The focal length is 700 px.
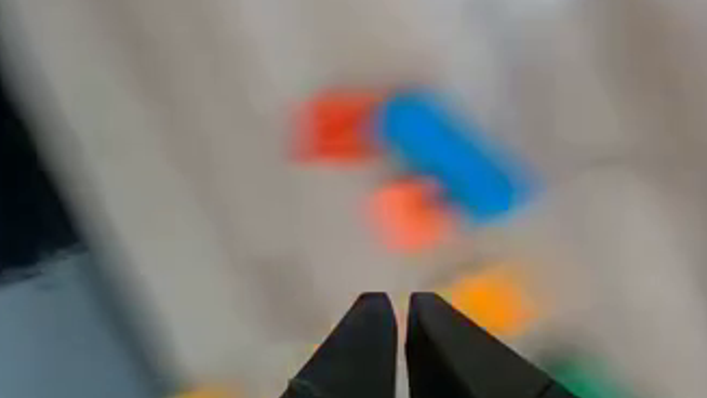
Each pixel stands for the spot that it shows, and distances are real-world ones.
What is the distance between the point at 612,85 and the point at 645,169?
0.041 m

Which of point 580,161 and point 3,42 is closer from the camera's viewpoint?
point 580,161

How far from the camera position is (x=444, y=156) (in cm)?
33.1

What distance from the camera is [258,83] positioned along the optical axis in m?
0.370

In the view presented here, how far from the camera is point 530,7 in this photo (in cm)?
31.8

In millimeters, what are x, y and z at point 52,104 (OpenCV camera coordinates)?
(-179, -56, 416)

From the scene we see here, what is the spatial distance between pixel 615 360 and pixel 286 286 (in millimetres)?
177

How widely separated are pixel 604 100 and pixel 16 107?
338mm

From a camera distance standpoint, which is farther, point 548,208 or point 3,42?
point 3,42

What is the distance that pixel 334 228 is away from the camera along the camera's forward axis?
378 mm

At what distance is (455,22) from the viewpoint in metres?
0.330

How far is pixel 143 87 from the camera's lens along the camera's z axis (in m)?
0.393

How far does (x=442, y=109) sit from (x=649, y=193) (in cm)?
10.2

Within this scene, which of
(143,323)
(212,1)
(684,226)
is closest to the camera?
(684,226)

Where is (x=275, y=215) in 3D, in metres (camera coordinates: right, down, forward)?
(-0.043, 0.009, 0.388)

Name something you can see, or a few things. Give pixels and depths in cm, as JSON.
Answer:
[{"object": "blue bar", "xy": [446, 150], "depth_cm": 33.1}]

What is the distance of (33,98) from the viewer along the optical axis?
0.420 metres

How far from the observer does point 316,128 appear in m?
0.347
